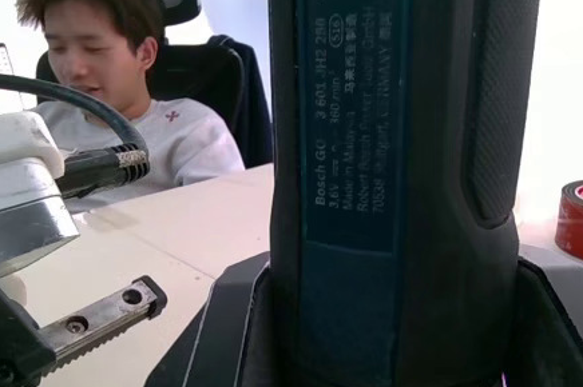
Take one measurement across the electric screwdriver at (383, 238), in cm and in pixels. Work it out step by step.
Physical size ≈ 3.4 cm
Endpoints: (270, 238), (516, 238)
Size in pixels = 516 - 270 = 246 px
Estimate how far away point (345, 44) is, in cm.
6.2
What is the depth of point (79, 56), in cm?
87.7
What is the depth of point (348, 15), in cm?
6.1
